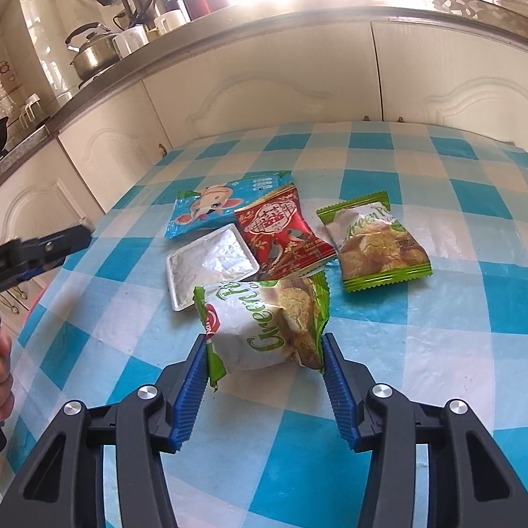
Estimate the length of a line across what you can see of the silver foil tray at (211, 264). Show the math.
Real span ≈ 6.4 cm
Edge pixels: (168, 285), (247, 245)
Apparent span = sqrt((247 - 168)^2 + (285 - 245)^2) = 89 px
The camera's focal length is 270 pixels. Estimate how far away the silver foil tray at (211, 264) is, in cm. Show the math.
Depth = focal length * real span / apparent span = 270 * 6.4 / 89 = 19.4 cm
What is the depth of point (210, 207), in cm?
23.1
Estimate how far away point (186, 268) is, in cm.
18.9
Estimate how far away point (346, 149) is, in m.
0.282
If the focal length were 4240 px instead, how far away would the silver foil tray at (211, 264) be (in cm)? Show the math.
Depth = focal length * real span / apparent span = 4240 * 6.4 / 89 = 304.9 cm
